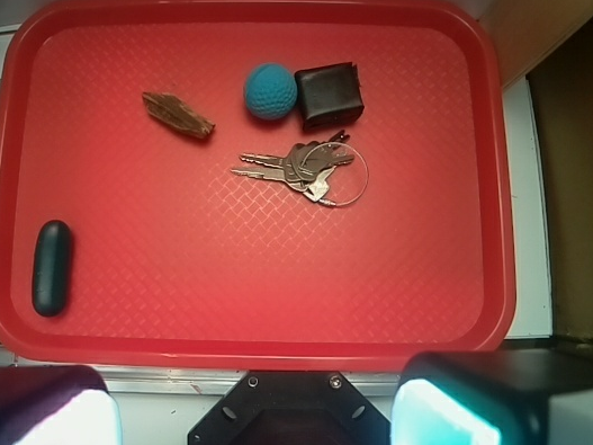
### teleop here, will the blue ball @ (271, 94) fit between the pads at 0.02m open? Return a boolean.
false

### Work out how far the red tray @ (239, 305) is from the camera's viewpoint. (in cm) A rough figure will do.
28cm

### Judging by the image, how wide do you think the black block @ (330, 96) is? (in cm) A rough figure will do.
5cm

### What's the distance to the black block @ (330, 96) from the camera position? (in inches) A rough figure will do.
11in

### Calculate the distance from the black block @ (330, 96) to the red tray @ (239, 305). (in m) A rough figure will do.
0.17m

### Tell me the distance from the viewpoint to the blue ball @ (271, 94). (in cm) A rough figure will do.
27cm

